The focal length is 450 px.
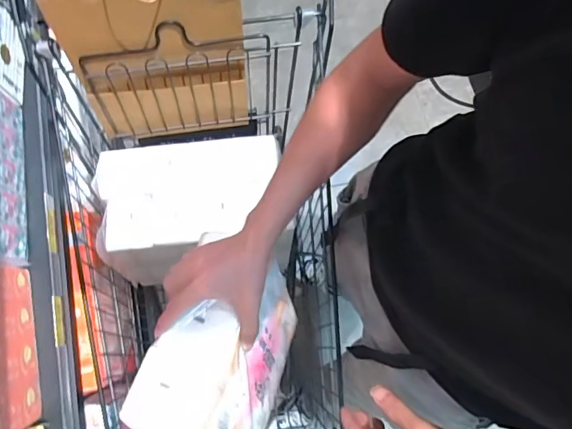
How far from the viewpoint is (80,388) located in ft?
2.89

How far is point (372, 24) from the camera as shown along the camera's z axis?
4.986ft

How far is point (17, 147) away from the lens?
2.805ft

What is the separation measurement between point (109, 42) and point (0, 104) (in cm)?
39.7

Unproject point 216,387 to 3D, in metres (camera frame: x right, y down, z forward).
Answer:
(-0.073, 0.177, 0.471)

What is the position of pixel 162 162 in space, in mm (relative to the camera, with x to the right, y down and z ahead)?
(-213, -89, 742)

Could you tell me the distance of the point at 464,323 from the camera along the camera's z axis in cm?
34.7

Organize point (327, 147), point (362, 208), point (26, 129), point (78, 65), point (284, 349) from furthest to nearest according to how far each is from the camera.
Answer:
point (26, 129) > point (284, 349) > point (78, 65) > point (362, 208) > point (327, 147)

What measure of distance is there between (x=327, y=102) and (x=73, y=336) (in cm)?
73.9

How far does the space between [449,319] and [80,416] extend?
785mm

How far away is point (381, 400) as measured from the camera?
477mm

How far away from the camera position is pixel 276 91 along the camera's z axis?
75.8cm

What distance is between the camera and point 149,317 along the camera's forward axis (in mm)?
913

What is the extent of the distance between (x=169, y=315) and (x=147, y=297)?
47.1 cm

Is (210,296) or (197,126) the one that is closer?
(210,296)

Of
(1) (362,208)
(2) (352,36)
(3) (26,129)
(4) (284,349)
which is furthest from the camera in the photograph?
(2) (352,36)

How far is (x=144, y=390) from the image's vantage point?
471 mm

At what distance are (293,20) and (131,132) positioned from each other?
339 millimetres

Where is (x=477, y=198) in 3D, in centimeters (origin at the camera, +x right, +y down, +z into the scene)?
(12.7, -1.2, 31.9)

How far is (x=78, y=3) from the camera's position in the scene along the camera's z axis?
515 mm

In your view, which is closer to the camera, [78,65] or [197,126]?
[78,65]

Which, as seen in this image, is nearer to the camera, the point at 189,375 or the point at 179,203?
the point at 189,375

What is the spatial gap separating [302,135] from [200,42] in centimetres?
26.5
